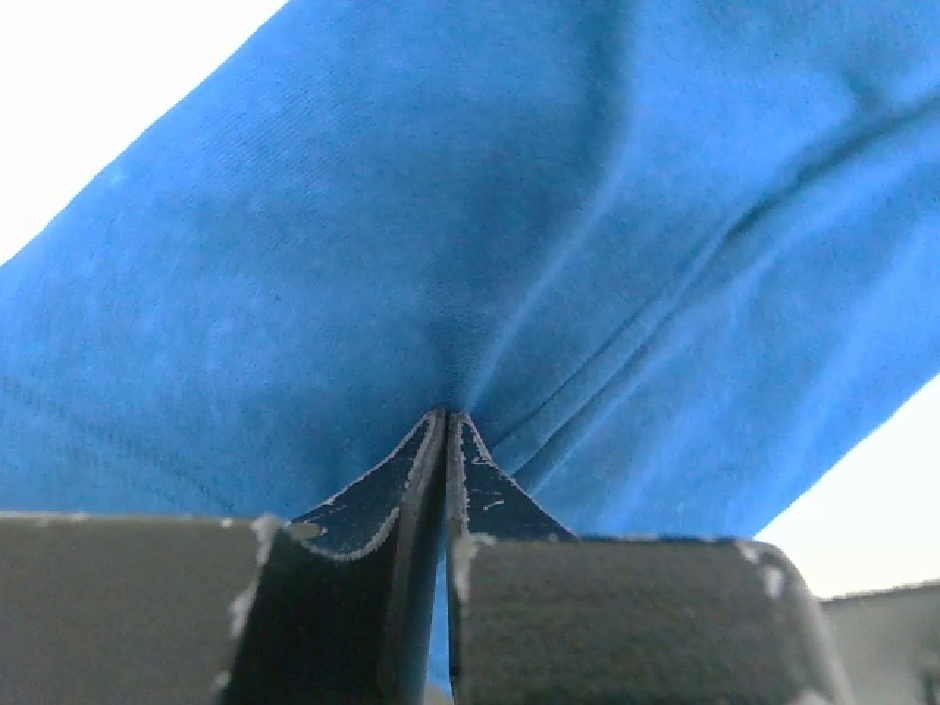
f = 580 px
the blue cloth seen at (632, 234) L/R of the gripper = Right
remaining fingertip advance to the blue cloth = 3.5 centimetres
